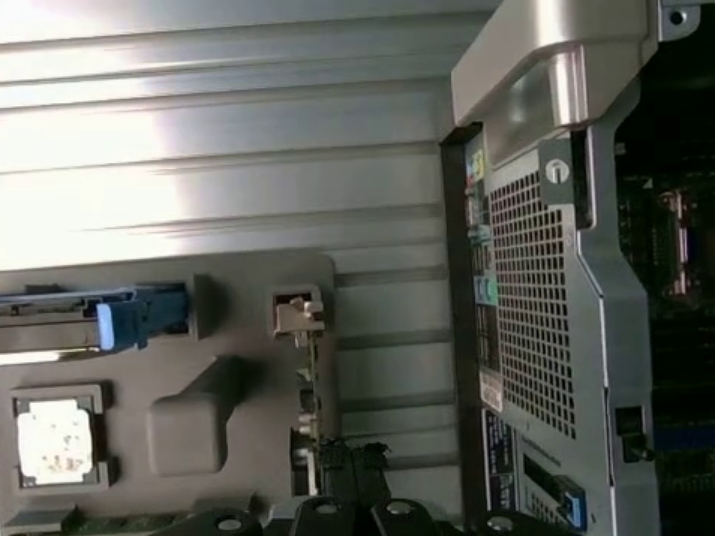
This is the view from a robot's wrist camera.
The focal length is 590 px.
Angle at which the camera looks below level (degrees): 86°
